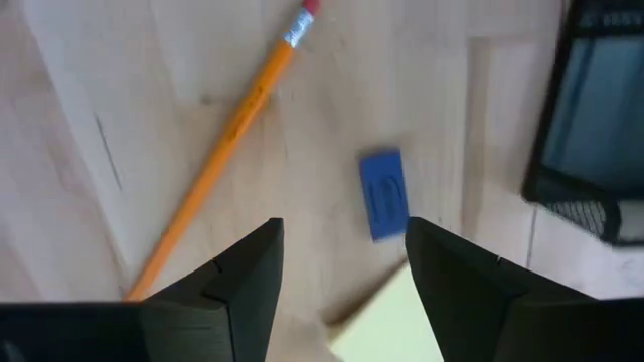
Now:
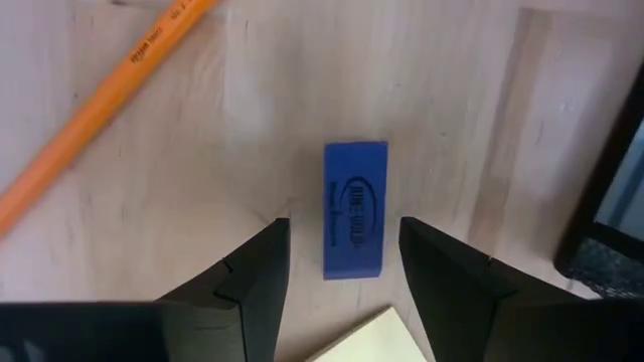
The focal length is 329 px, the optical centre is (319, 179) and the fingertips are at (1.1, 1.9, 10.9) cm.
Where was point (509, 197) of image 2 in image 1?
[485, 158]
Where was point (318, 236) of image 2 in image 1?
[364, 218]
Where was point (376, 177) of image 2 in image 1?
[397, 173]
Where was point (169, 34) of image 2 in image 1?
[250, 118]
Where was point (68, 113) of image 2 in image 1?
[188, 178]
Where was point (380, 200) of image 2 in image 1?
[402, 186]
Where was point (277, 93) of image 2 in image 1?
[320, 135]
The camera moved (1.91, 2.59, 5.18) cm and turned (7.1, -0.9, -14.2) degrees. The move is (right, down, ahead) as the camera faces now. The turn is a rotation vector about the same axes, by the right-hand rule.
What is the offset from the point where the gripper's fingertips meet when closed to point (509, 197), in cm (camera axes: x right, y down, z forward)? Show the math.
In image 1: (485, 158)
Lens distortion: small
Corrected for the turn = (485, 158) rotated by (-7.1, 0.9, 14.2) degrees = (488, 241)
Parallax in y = 241 - 197 = 44 px
Pixels from centre = 241 - 179 = 62 px
Depth = (focal length * move down - pixels from centre * move ahead) / parallax = (329 * 2.59 - 62 * 5.18) / 44 = (852.11 - 321.16) / 44 = 530.95 / 44 = 12.1 cm
Right of the camera = (x - centre x) * depth / focal length = (509 - 319) * 12.1 / 329 = 7.0 cm
Down from the camera = (y - centre y) * depth / focal length = (197 - 179) * 12.1 / 329 = 0.7 cm
Offset = (right, down, depth) - fingertips = (7.0, 0.7, 12.1) - (1.1, 1.9, 10.9) = (5.9, -1.2, 1.2) cm
Between the fingers? no
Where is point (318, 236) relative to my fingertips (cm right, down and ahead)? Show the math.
In image 1: (364, 218)
Lens distortion: small
Corrected for the turn = (364, 218) rotated by (-7.1, 0.9, 14.2) degrees = (354, 271)
Parallax in x = 354 - 318 = 36 px
Pixels from centre = 354 - 319 = 35 px
Depth = (focal length * move right - pixels from centre * move ahead) / parallax = (329 * 1.91 - 35 * 5.18) / 36 = (628.39 - 181.3) / 36 = 447.09 / 36 = 12.4 cm
Right of the camera = (x - centre x) * depth / focal length = (318 - 319) * 12.4 / 329 = 0.0 cm
Down from the camera = (y - centre y) * depth / focal length = (236 - 179) * 12.4 / 329 = 2.1 cm
Offset = (right, down, depth) - fingertips = (0.0, 2.1, 12.4) - (1.1, 1.9, 10.9) = (-1.1, 0.2, 1.5) cm
Between the fingers? maybe
